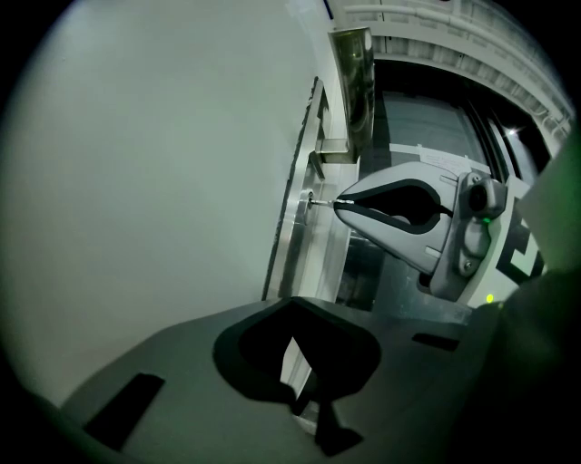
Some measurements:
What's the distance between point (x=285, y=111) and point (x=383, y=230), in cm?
Around 13.8 centimetres.
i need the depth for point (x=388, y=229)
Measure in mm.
About 103 millimetres.
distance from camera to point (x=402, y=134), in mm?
That's 510 millimetres.
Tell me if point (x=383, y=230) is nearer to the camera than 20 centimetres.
Yep
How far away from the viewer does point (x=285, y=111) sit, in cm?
Its depth is about 10.1 centimetres.
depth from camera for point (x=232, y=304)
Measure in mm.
It's 92 millimetres away.
